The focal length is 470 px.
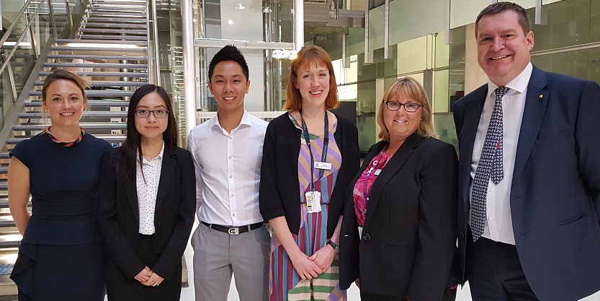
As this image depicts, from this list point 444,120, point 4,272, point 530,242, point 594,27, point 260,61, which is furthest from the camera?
point 444,120

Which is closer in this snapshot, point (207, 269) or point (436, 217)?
point (436, 217)

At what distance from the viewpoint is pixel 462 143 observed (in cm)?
199

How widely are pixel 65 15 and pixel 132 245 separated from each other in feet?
29.8

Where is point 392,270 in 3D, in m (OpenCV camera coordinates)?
(0.38, 0.49, 1.93)

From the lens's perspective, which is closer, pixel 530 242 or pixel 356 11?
pixel 530 242

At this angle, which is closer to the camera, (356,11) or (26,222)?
(26,222)

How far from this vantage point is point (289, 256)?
2.12 metres

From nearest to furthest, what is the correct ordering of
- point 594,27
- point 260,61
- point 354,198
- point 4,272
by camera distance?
point 354,198 → point 4,272 → point 260,61 → point 594,27

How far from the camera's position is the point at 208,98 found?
617 cm

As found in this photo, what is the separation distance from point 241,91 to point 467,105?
42.0 inches

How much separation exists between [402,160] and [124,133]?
6221mm

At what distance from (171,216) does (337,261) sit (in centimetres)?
79

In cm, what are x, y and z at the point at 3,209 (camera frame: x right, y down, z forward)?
(-353, 70, 556)

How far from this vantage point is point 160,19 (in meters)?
13.2

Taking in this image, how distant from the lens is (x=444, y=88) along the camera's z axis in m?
13.0

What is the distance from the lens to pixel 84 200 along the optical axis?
214 cm

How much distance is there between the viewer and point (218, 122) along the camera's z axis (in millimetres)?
2358

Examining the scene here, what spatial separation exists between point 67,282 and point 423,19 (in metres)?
11.7

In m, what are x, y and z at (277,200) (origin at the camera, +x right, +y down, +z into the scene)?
(-0.10, 0.23, 2.13)

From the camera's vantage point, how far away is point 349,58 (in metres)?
17.4

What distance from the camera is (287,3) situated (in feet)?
22.3

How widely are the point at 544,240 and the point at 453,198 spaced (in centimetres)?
37
